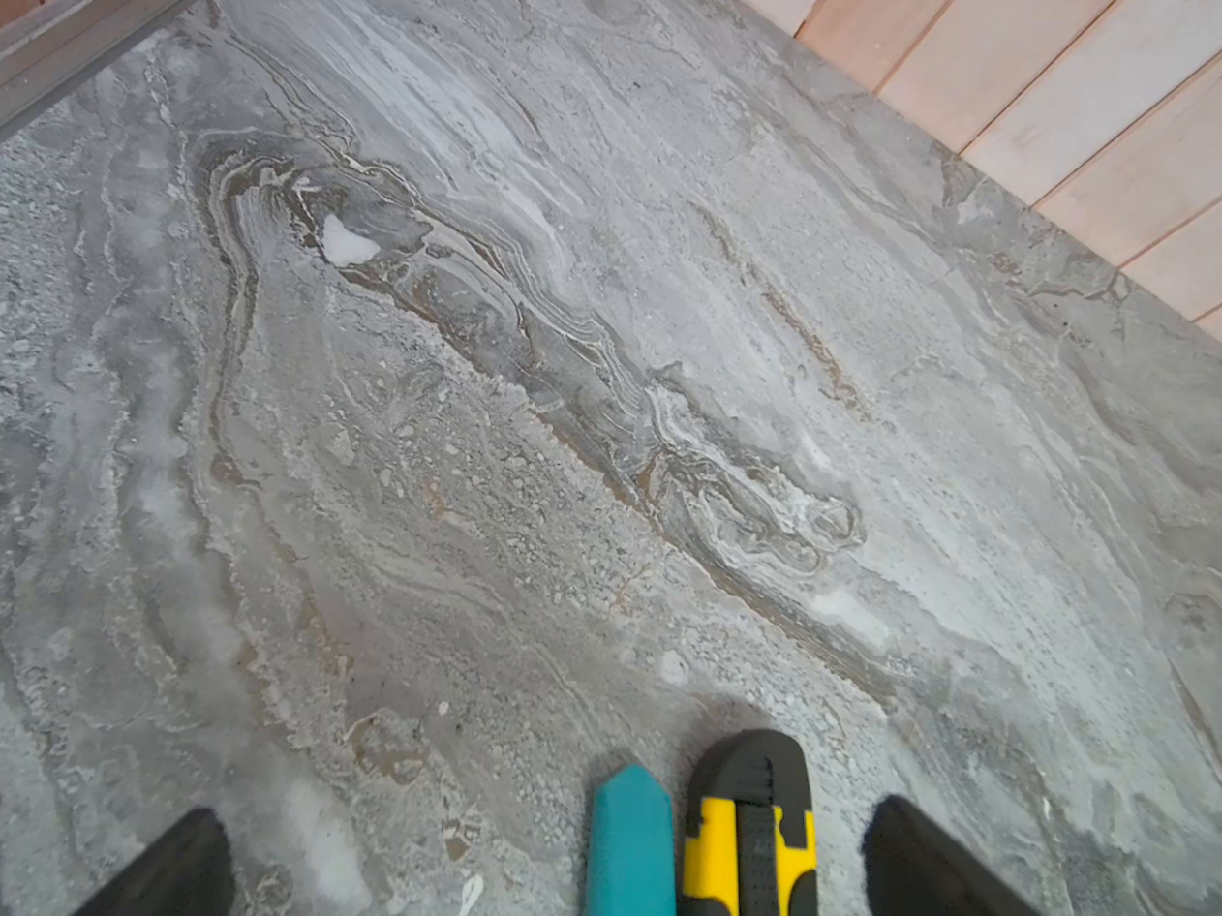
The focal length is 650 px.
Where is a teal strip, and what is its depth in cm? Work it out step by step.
Pixel: (625, 896)
Edges: (583, 897), (675, 897)
Size in the image = 675 - 583 = 92 px
True size ≈ 2.6 cm
Distance = focal length * true size / size in the image = 650 * 2.6 / 92 = 18.4 cm
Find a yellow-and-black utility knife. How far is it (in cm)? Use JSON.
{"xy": [746, 873], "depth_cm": 18.3}
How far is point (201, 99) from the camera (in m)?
0.242
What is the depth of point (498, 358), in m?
0.242
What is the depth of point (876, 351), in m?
0.316
